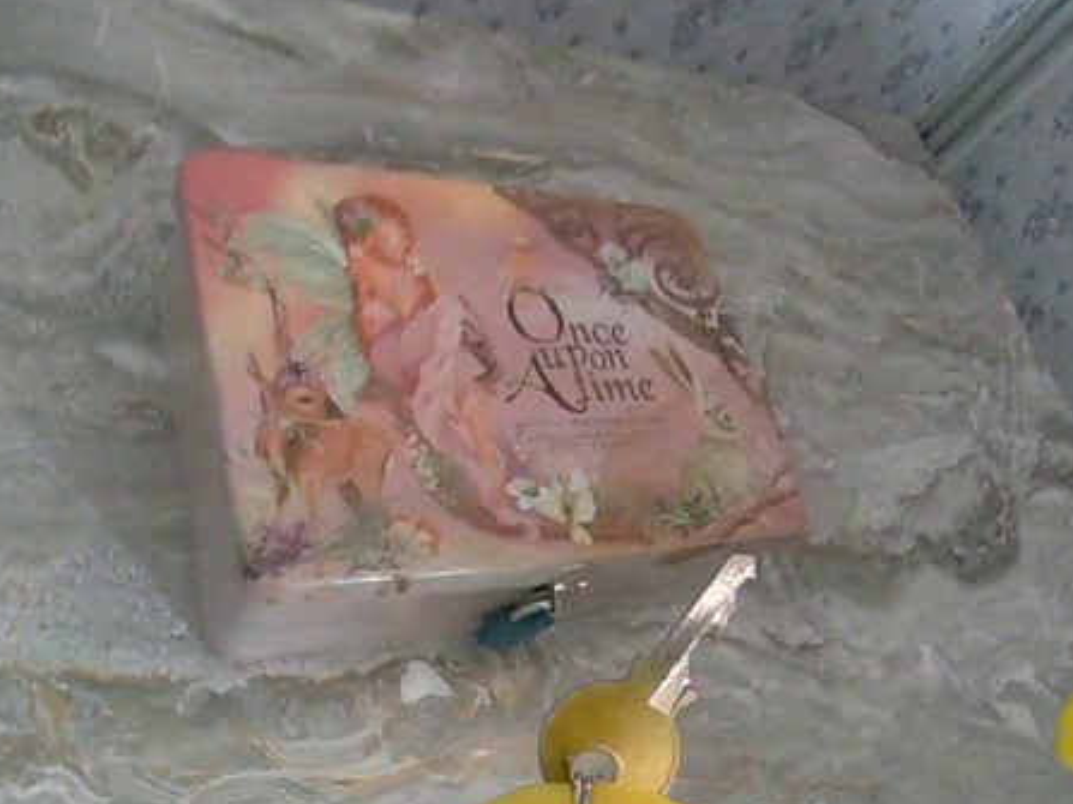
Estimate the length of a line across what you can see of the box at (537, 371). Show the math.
Actual size ~ 24.8 cm
Edge pixels: (178, 416), (742, 347)
Size in the image = sqrt((742 - 178)**2 + (416 - 347)**2) = 568 px
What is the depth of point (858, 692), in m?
0.50
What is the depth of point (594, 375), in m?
0.39
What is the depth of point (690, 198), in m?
0.63
